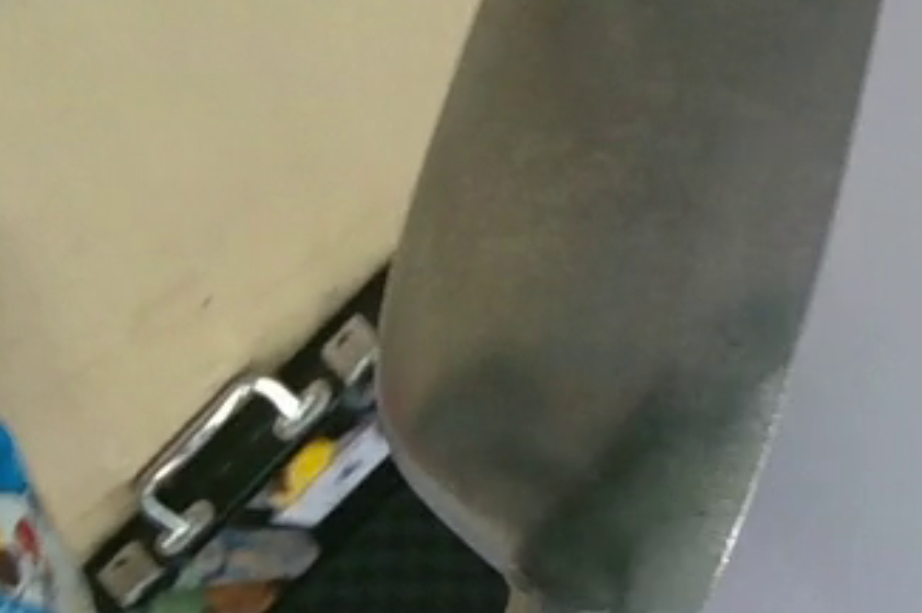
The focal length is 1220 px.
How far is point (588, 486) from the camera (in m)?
0.113
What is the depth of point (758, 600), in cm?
100.8
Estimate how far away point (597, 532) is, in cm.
11.4
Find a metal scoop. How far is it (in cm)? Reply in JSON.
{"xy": [614, 242], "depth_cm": 11.1}
